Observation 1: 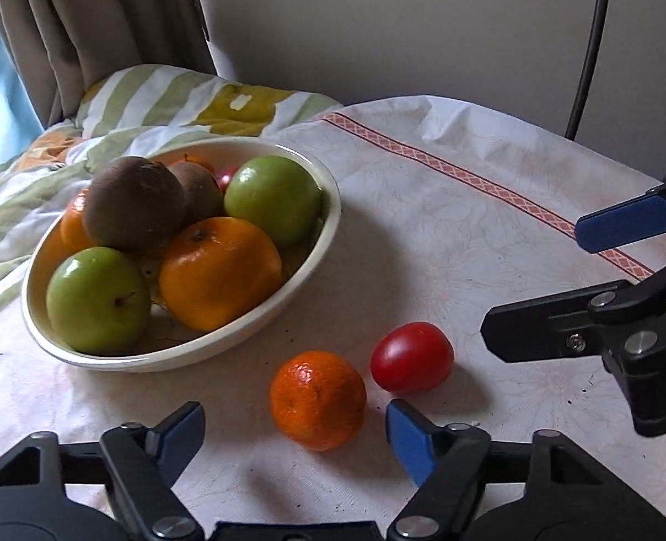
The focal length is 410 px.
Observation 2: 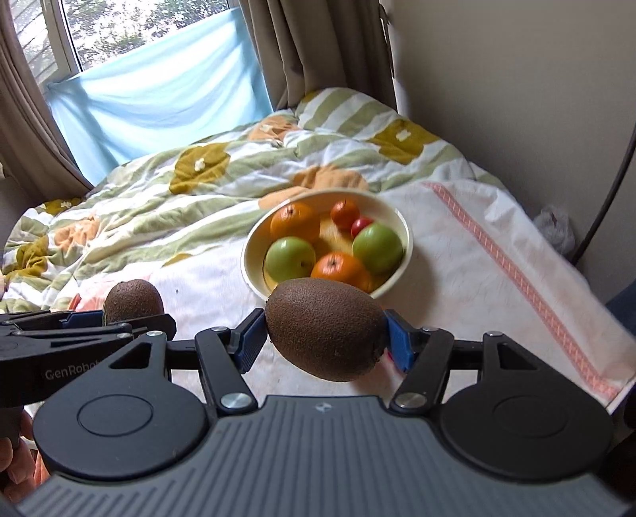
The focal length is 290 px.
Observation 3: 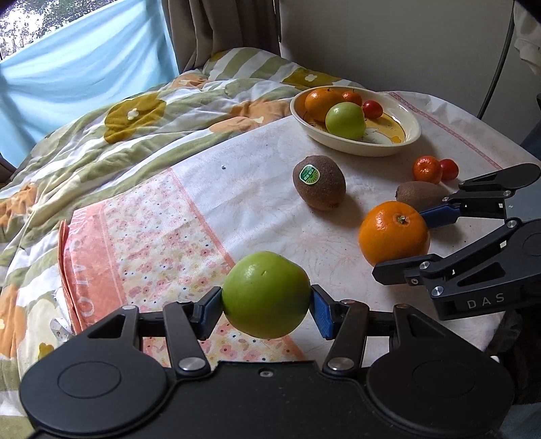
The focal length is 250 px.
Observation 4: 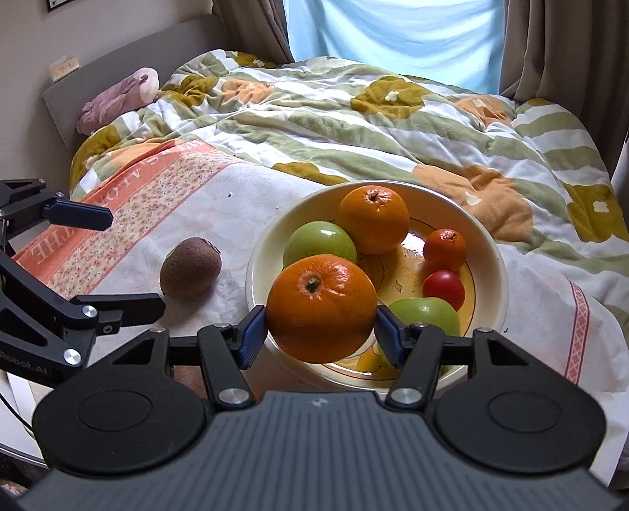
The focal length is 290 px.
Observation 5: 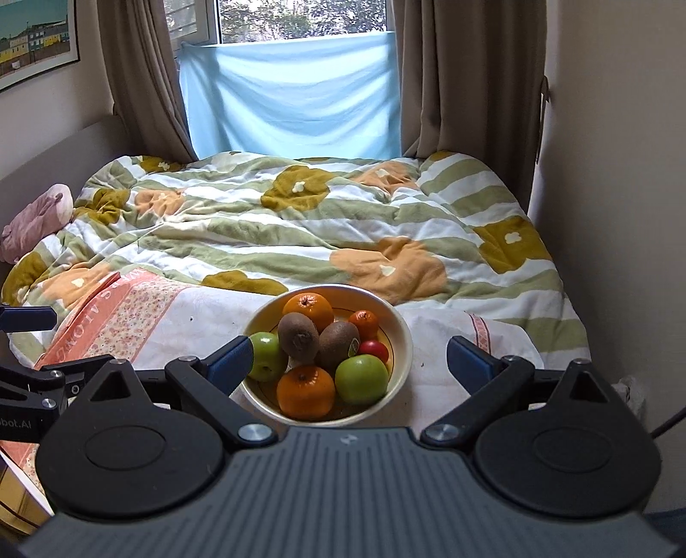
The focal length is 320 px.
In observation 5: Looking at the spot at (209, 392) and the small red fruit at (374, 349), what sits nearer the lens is the spot at (209, 392).
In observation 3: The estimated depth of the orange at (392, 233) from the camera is 15.9 cm.
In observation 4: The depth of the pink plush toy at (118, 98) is 87.5 cm.
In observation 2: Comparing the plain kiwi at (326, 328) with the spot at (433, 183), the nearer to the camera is the plain kiwi at (326, 328).
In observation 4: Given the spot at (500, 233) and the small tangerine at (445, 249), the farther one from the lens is the spot at (500, 233).
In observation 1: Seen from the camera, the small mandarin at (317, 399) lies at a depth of 14.2 cm.
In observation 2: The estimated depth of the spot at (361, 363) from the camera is 11.3 cm.
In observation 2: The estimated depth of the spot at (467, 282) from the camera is 29.6 cm.
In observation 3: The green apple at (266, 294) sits 12.3 cm from the camera.
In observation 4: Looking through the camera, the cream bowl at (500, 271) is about 18.9 cm away.
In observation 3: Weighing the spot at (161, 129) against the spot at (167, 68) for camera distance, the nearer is the spot at (161, 129).
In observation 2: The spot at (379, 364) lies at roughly 25.3 cm from the camera.
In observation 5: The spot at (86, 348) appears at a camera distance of 36.2 cm.
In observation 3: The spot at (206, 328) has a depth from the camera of 10.4 cm.
